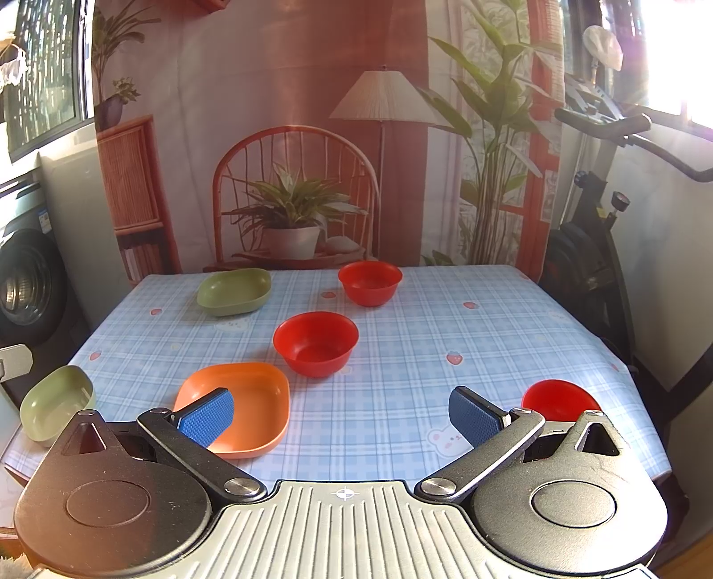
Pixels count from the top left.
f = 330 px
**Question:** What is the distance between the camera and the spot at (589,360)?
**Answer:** 434 mm

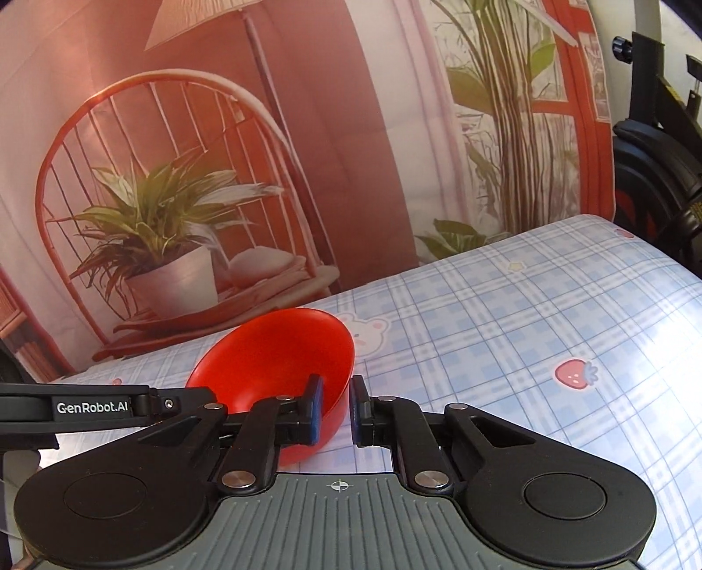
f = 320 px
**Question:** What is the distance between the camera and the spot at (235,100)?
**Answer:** 295 mm

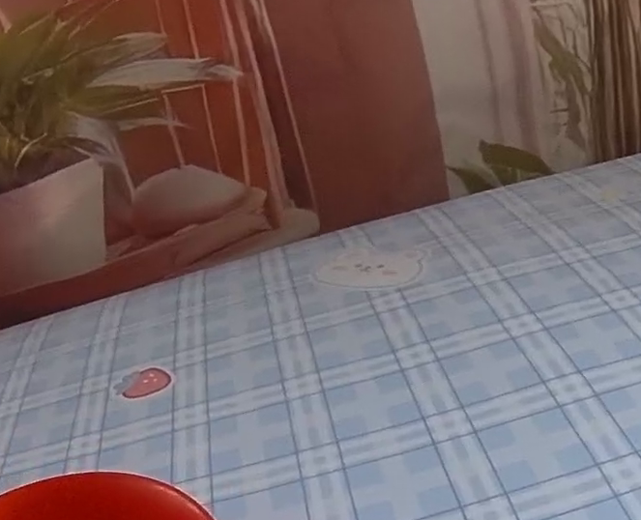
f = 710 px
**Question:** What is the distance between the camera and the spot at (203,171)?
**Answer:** 545 mm

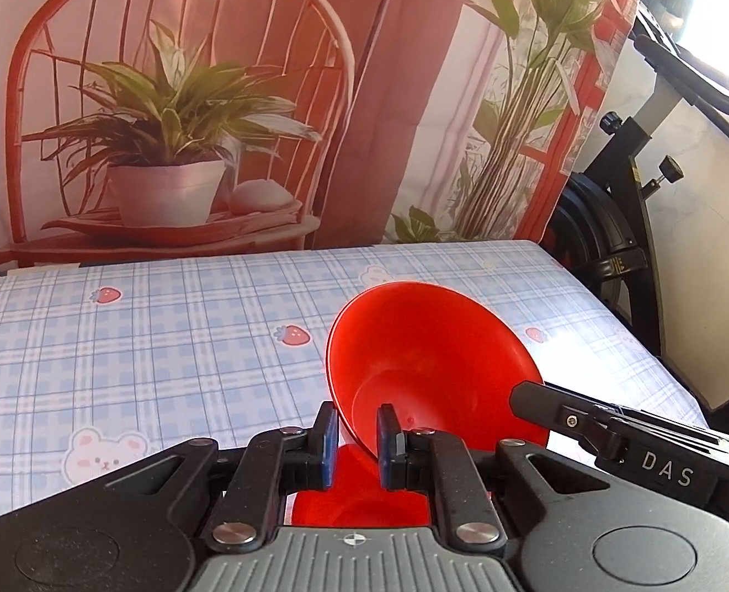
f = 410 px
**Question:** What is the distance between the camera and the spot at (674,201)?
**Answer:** 829 mm

